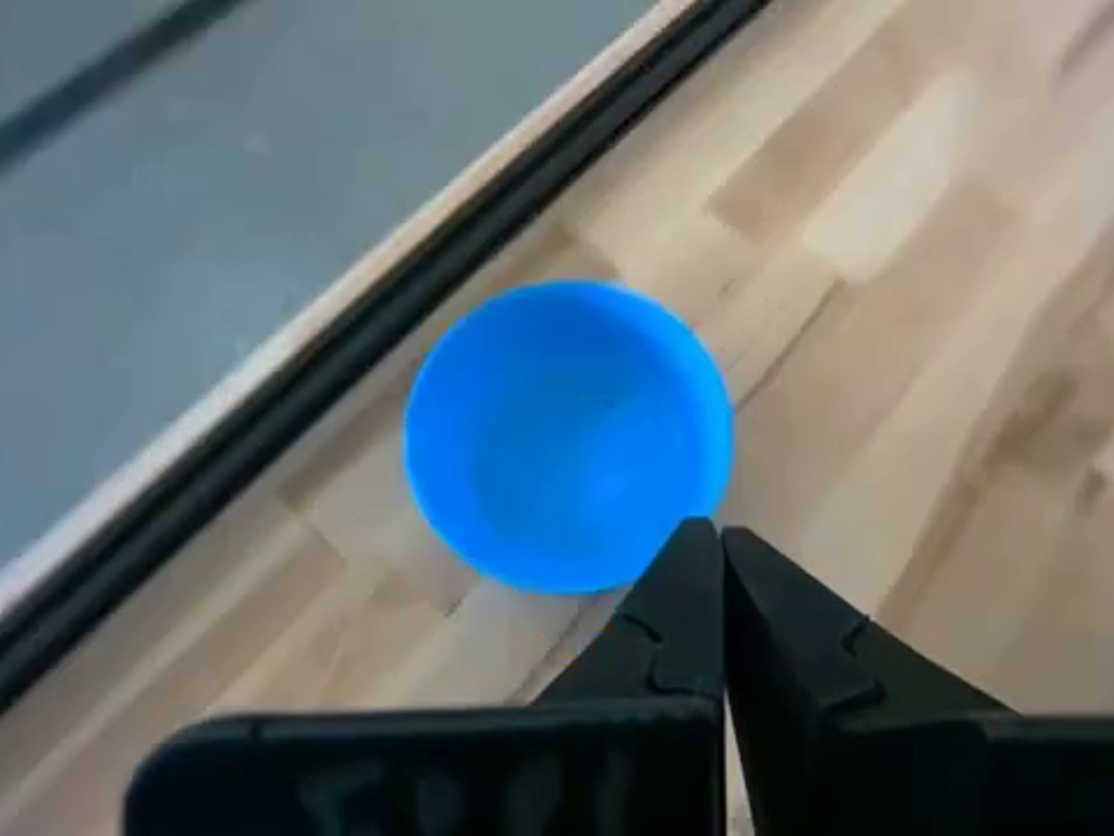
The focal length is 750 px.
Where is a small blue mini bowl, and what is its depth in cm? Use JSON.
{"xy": [572, 437], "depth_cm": 32.2}
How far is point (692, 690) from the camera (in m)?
0.061
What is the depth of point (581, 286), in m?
0.293
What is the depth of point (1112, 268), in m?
0.381
